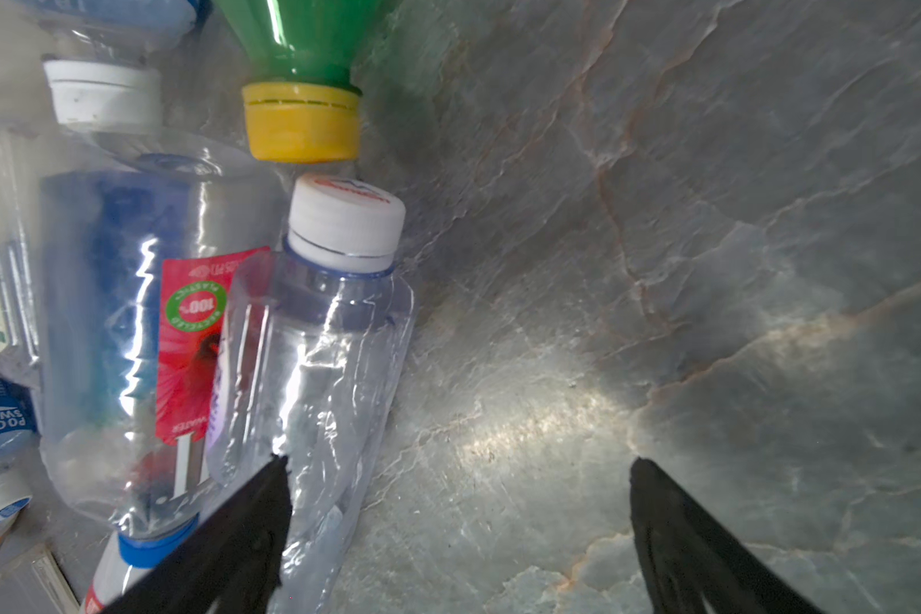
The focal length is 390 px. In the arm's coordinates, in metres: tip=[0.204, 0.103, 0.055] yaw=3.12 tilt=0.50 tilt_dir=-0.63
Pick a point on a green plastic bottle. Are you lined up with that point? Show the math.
Green plastic bottle: pixel (307, 6)
Spot straight below the gripper: (509, 388)
Gap right in the picture ≈ -0.040 m
Gap up in the picture ≈ 0.106 m
Picture right, in the arm's axes = (cos(yaw), sin(yaw)) = (cos(3.12), sin(3.12)) = (-1.000, 0.022)
Picture up, in the arm's axes = (-sin(yaw), cos(yaw)) = (-0.022, -1.000)
Move = gap right * picture right + gap up * picture up = -0.040 * (-1.000, 0.022) + 0.106 * (-0.022, -1.000) = (0.038, -0.107) m
Goal = tip + move = (0.204, 0.103) + (0.038, -0.107) = (0.242, -0.004) m
Distance to move = sqrt(0.038^2 + (-0.107)^2) = 0.114 m
Lined up (within 0.02 m)? 0.114 >= 0.02, so no
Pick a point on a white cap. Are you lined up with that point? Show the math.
White cap: pixel (347, 227)
Spot straight below the gripper: (509, 388)
Gap right in the picture ≈ -0.033 m
Gap up in the picture ≈ 0.056 m
Picture right, in the arm's axes = (cos(yaw), sin(yaw)) = (cos(3.12), sin(3.12)) = (-1.000, 0.022)
Picture up, in the arm's axes = (-sin(yaw), cos(yaw)) = (-0.022, -1.000)
Move = gap right * picture right + gap up * picture up = -0.033 * (-1.000, 0.022) + 0.056 * (-0.022, -1.000) = (0.032, -0.057) m
Goal = tip + move = (0.204, 0.103) + (0.032, -0.057) = (0.236, 0.046) m
Distance to move = sqrt(0.032^2 + (-0.057)^2) = 0.065 m
Lined up (within 0.02 m)? 0.065 >= 0.02, so no
